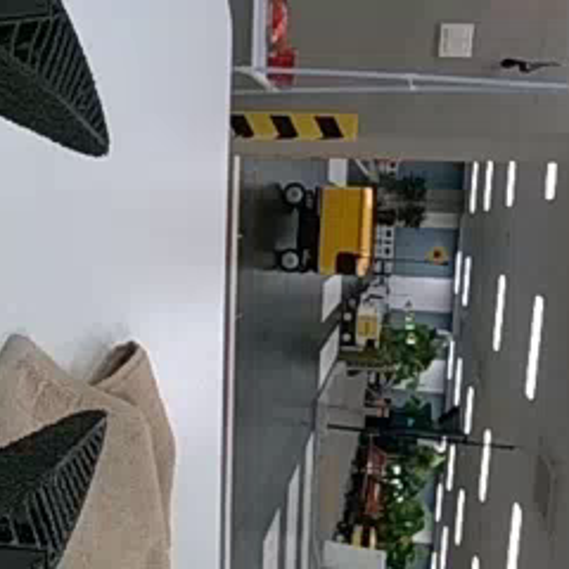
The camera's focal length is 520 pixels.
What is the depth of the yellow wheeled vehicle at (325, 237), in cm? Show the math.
Real size ≈ 69.5 cm
Edges: (323, 273), (329, 188)
Size in the image = √((329 − 323)² + (273 − 188)²) = 85 px
Depth = focal length × real size ÷ size in the image = 520 × 69.5 ÷ 85 = 425.2 cm
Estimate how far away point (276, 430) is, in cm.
466.6
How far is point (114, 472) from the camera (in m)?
0.336
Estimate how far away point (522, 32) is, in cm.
190.6
